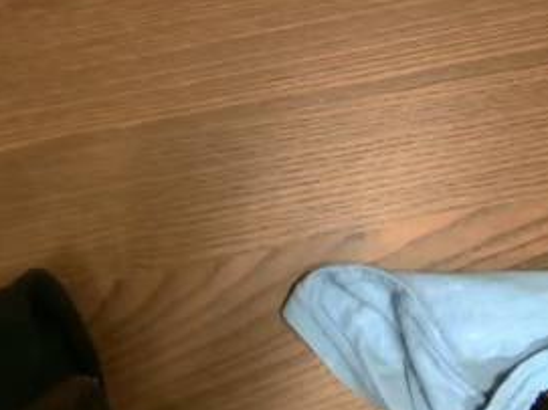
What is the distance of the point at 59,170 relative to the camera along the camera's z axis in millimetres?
405

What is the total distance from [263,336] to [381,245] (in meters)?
0.090

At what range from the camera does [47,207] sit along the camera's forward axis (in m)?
0.404

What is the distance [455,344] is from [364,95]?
0.161 meters

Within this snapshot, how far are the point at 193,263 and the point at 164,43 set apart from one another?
13.8cm

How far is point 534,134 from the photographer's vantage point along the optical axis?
409 millimetres

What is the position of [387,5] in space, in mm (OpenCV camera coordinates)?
(73, -129, 415)

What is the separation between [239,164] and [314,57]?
83mm

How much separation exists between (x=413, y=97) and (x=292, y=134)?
0.081 metres

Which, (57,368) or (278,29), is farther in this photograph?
(278,29)

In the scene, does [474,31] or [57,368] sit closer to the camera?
[57,368]

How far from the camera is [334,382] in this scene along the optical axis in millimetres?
396

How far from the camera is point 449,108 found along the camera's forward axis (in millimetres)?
410

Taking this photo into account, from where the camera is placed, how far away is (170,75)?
41.0 centimetres

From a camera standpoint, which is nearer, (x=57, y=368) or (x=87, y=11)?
(x=57, y=368)

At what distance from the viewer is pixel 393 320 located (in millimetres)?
390

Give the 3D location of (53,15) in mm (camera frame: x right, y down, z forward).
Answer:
(-136, -118, 413)

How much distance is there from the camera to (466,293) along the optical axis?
0.386 meters

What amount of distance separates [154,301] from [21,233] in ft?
0.293

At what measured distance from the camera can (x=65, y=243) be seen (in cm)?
40.2

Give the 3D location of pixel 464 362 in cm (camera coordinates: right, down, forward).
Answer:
(11.1, 9.2, 37.9)
